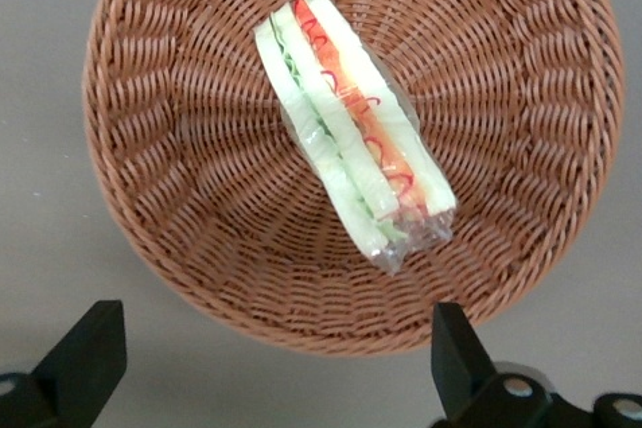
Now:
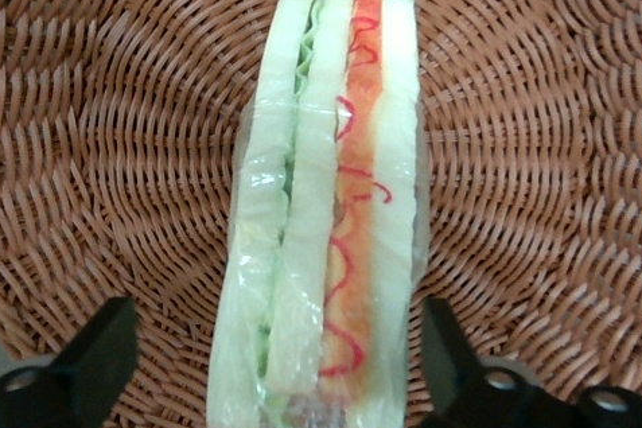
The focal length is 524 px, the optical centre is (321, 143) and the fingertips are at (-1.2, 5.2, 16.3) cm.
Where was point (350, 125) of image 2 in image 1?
[336, 81]
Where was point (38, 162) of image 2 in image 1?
[161, 169]
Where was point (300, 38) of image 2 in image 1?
[282, 57]
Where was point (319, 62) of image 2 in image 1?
[299, 61]
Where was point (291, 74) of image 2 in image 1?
[290, 78]
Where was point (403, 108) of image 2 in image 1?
[354, 53]
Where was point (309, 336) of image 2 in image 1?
[383, 187]
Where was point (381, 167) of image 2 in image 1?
[364, 89]
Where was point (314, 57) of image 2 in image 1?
[295, 61]
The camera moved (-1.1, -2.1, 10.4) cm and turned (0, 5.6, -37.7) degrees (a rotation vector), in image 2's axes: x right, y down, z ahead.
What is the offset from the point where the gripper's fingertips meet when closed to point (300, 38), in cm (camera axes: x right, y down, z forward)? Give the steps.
Same point in image 1: (282, 57)
Lens distortion: small
With the camera's turn undone = (282, 57) rotated by (0, -5.6, 37.7) degrees = (295, 34)
Shift in x = 295 - 300 = -5 px, too small to triangulate
Depth ≈ 16.8 cm
Right of the camera = (x - centre x) · depth / focal length = (300 - 321) · 16.8 / 524 = -0.7 cm
Down from the camera = (y - centre y) · depth / focal length = (38 - 143) · 16.8 / 524 = -3.4 cm
Offset = (right, down, depth) - fingertips = (-0.7, -3.4, 16.8) - (-1.2, 5.2, 16.3) = (0.5, -8.6, 0.5) cm
Would closing now pinch that exact spot? no
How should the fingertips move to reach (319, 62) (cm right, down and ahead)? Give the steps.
Same point in image 1: (299, 61)
Lens distortion: small, but the point shifts too little to triangulate reliably
Depth ≈ 16.1 cm
Right of the camera = (x - centre x) · depth / focal length = (319 - 321) · 16.1 / 524 = -0.1 cm
Down from the camera = (y - centre y) · depth / focal length = (62 - 143) · 16.1 / 524 = -2.5 cm
Offset = (right, down, depth) - fingertips = (-0.1, -2.5, 16.1) - (-1.2, 5.2, 16.3) = (1.1, -7.7, -0.2) cm
Would closing now pinch that exact spot? no
